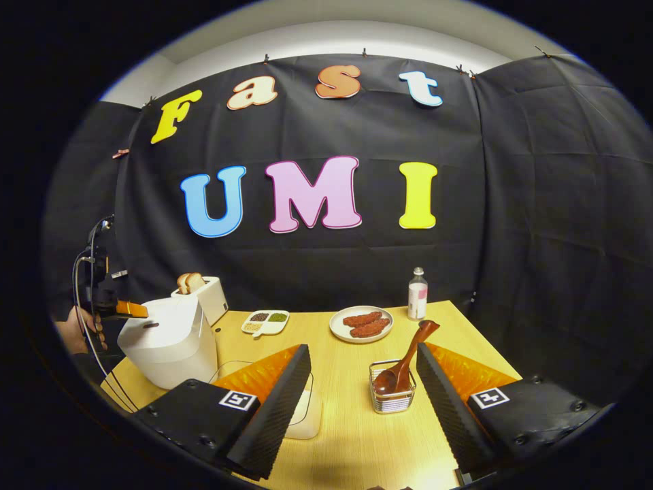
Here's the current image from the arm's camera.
the toaster seen at (205, 295)–the small bottle seen at (417, 295) distance: 71.9 cm.
point (324, 320) or point (235, 380) in front: Point (235, 380).
depth at the toaster seen at (205, 295): 68.3 cm.
